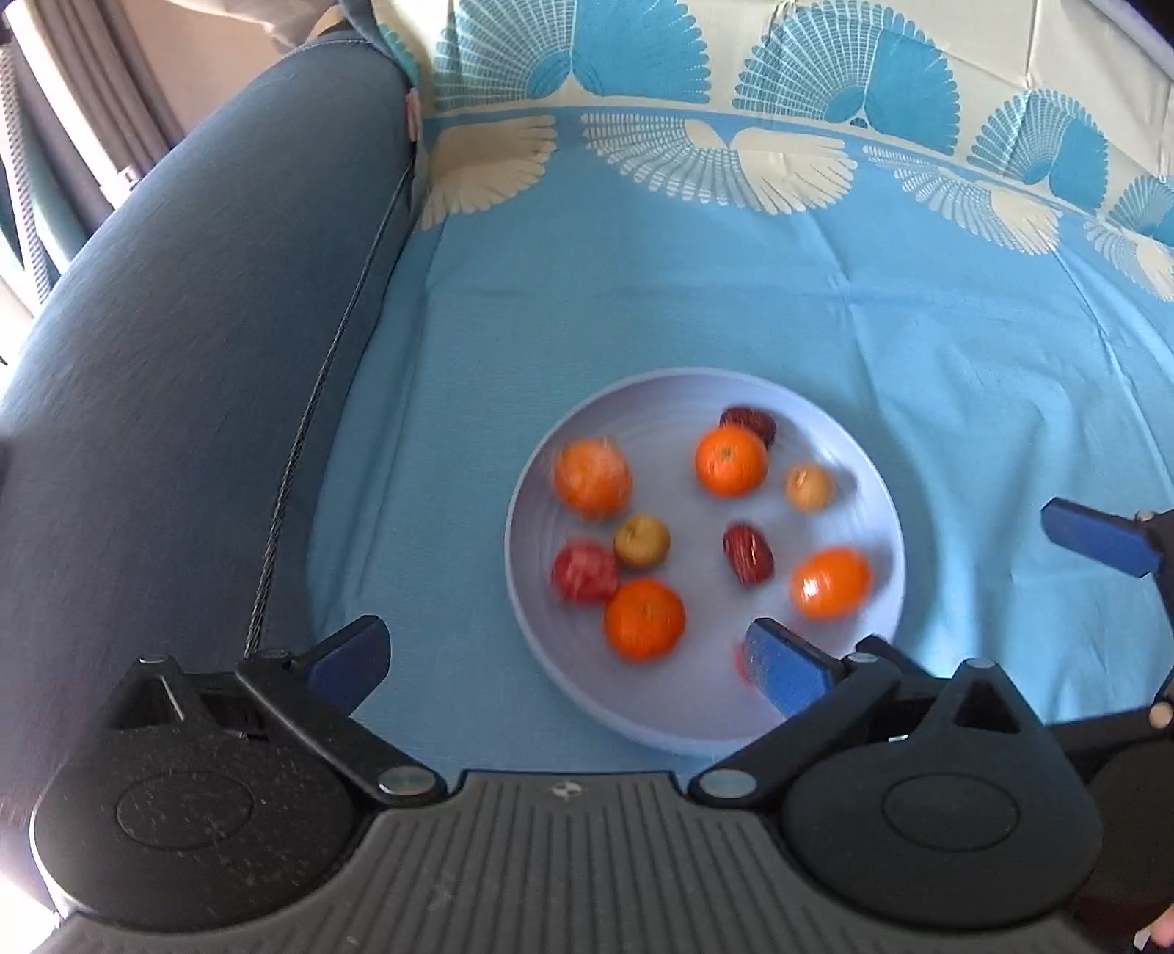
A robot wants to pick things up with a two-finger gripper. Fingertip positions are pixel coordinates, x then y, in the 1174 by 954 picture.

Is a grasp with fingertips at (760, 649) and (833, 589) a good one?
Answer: No

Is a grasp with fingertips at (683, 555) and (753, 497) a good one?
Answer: No

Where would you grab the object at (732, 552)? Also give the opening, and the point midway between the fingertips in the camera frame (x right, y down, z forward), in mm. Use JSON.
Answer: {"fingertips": [[712, 580], [776, 532]], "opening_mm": 43, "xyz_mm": [86, 32, 259]}

